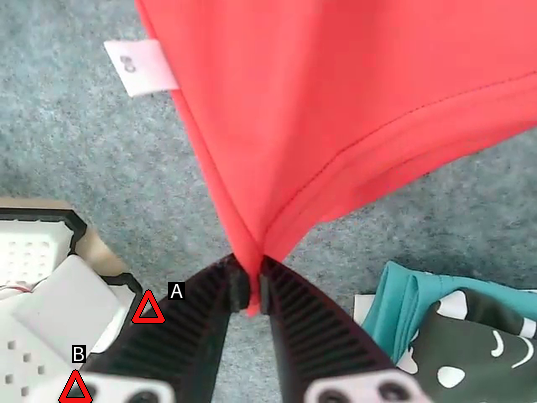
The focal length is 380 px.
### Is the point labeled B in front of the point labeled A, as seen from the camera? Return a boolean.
True

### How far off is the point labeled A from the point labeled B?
Looks like 19.0 cm.

